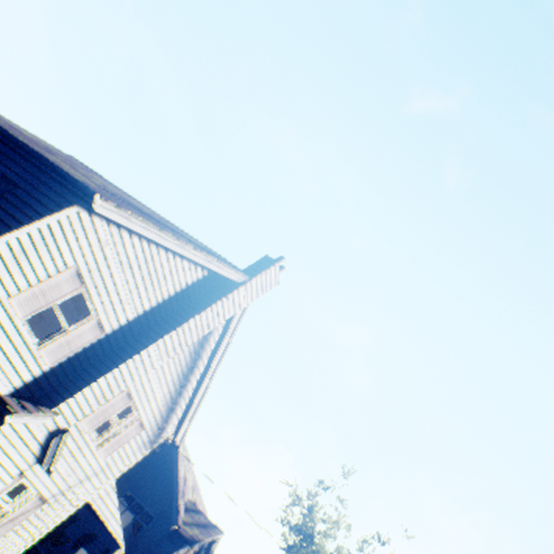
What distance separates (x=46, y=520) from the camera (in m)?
16.4

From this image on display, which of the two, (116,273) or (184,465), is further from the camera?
(184,465)

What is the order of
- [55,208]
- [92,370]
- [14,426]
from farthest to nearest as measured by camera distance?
[92,370], [14,426], [55,208]

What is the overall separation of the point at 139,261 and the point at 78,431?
565 cm

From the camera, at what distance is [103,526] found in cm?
2148

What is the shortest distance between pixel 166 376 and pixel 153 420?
1.89 metres

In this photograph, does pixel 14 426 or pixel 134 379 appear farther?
pixel 134 379

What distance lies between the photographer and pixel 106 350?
15.0m

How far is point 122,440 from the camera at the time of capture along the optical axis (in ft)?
56.7

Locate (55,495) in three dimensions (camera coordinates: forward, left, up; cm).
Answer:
(1620, 679, -696)

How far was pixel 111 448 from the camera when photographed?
17055 millimetres

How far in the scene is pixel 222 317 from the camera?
17.1m

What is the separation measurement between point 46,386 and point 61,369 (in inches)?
22.4

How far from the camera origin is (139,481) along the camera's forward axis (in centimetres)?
3320

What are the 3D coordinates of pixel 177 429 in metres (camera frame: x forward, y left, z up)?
(19.24, 3.68, -5.94)

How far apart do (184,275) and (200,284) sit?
32.7 inches

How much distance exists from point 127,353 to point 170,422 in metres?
4.98

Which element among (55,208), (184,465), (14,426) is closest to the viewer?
(55,208)

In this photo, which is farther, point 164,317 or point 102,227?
point 164,317

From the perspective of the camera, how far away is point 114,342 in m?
15.0

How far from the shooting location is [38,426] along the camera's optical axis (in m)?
13.6

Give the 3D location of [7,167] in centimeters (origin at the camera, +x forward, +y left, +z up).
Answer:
(1346, 613, 236)

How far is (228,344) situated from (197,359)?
1.21 m
